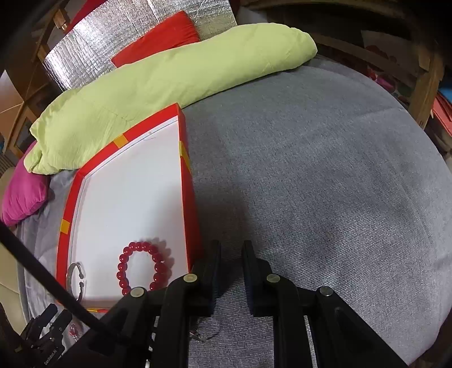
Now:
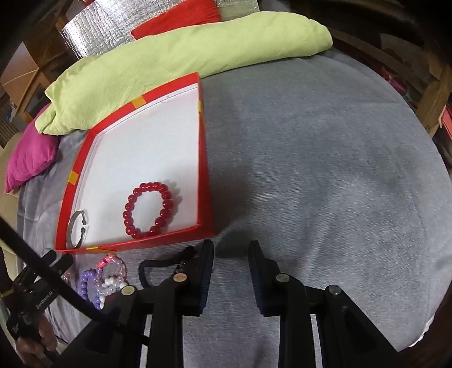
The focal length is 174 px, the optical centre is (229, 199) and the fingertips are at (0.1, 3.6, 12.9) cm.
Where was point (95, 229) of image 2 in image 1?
[92, 285]
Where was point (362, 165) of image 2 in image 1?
[368, 195]
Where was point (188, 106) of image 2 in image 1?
[169, 146]
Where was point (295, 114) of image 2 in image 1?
[289, 142]
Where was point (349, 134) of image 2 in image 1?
[351, 159]
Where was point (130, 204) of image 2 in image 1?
[122, 264]
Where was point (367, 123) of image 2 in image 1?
[368, 141]
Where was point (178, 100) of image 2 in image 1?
[160, 137]
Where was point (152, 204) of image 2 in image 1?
[144, 266]
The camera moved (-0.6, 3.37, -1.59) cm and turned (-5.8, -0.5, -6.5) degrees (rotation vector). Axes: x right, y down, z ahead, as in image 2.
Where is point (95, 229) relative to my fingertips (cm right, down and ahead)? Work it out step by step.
In image 1: (92, 285)
Lens distortion: too large to triangulate
Depth by eye ≈ 18.1 cm
Right of the camera ≈ -18.1 cm
Down from the camera ≈ 4.0 cm
Offset = (right, down, depth) - fingertips = (-18.1, 4.0, 18.1) - (0.1, 3.6, 12.9) = (-18.2, 0.4, 5.2) cm
Between the fingers? no
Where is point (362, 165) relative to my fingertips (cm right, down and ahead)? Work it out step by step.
In image 1: (368, 195)
Lens distortion: too large to triangulate
Depth by eye ≈ 13.6 cm
Right of the camera ≈ 13.5 cm
Down from the camera ≈ -3.5 cm
Offset = (right, down, depth) - fingertips = (13.5, -3.5, 13.6) - (0.1, 3.6, 12.9) = (13.4, -7.1, 0.7) cm
Between the fingers? no
